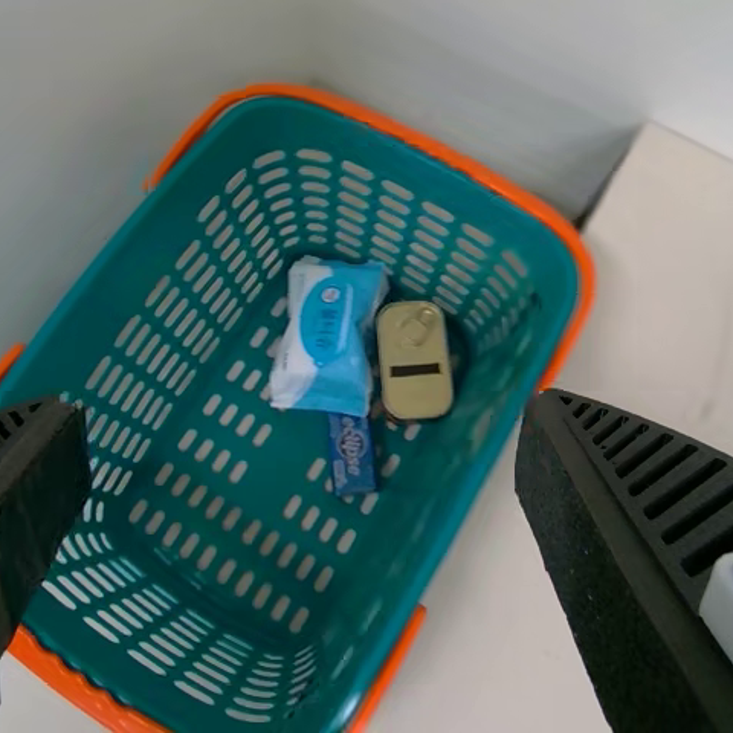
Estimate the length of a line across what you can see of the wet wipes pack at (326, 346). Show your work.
Real span ≈ 12.7 cm
Edge pixels: (317, 409), (339, 263)
Span in pixels = √((339 − 317)² + (409 − 263)²) = 148 px
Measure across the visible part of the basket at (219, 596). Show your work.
Real span ≈ 25.5 cm
Edge pixels: (57, 309), (452, 537)
Span in pixels = √((452 − 57)² + (537 − 309)²) = 456 px
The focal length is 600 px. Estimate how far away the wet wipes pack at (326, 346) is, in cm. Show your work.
Depth = focal length × real span ÷ span in pixels = 600 × 12.7 ÷ 148 = 51.5 cm
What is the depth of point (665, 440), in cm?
9.4
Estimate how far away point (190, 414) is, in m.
0.530
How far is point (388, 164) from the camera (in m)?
0.418
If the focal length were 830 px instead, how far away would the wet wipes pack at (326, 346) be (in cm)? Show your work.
Depth = focal length × real span ÷ span in pixels = 830 × 12.7 ÷ 148 = 71.2 cm
